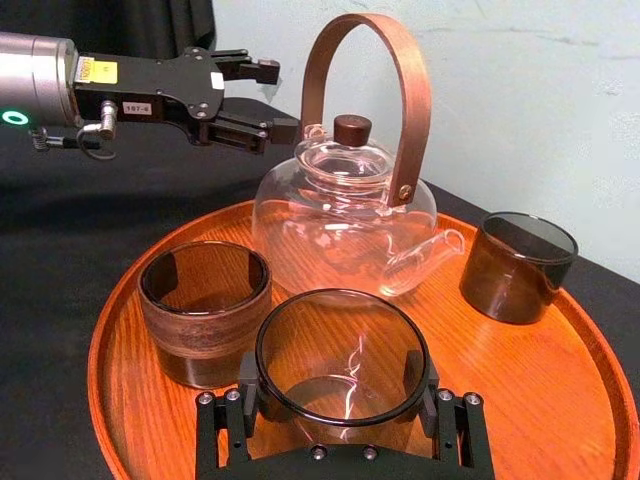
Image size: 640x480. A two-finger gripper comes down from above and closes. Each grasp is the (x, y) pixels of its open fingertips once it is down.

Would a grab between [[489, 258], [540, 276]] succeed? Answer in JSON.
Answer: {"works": false, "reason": "too_narrow"}

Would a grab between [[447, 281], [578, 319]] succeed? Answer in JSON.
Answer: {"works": false, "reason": "slips"}

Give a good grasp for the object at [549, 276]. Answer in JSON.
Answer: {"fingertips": [[457, 247], [578, 289]]}

